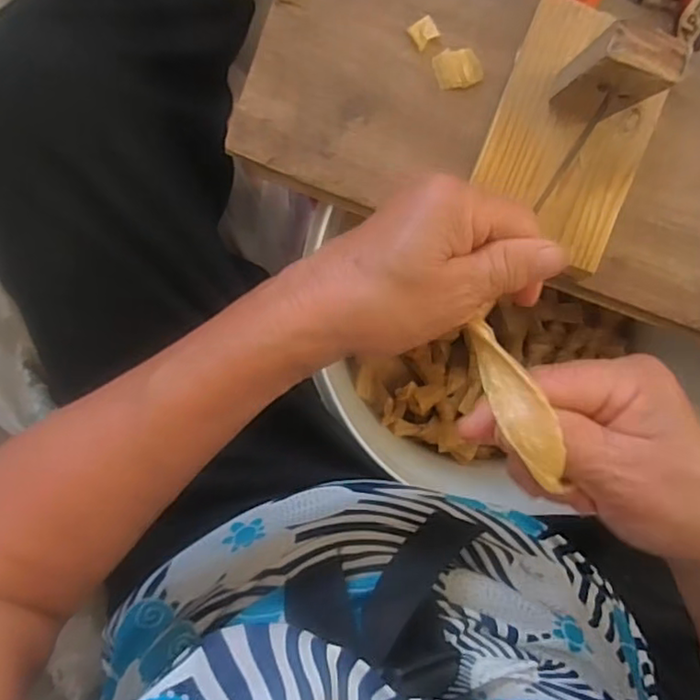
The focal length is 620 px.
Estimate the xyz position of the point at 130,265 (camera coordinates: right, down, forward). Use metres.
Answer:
(-0.118, -0.046, 0.350)

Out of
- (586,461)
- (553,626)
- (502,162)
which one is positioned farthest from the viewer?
(502,162)

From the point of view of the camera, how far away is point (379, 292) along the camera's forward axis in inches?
9.54

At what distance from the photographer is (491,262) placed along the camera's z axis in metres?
0.253

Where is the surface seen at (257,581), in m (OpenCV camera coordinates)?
(-0.048, 0.122, 0.332)

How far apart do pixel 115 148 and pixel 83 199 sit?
1.37 inches

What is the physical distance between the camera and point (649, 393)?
0.765 feet

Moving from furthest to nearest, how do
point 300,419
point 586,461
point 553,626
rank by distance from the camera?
1. point 300,419
2. point 553,626
3. point 586,461

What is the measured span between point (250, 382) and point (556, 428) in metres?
0.124

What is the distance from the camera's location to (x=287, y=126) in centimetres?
36.9

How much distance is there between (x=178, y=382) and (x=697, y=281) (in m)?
0.314

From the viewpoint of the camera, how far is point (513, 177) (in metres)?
0.348

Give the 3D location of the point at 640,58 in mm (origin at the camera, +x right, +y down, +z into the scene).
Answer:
(120, -120, 246)

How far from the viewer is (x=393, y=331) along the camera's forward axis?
250 mm

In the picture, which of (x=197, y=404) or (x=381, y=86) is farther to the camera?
(x=381, y=86)

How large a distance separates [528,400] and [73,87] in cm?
28.8

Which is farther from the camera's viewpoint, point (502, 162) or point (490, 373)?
point (502, 162)

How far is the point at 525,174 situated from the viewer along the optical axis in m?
0.349

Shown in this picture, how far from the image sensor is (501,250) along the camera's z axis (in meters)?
0.257

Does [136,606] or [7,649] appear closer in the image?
[7,649]

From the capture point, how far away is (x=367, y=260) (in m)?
0.248

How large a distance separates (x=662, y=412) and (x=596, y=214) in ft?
0.529

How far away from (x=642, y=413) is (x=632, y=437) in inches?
0.41
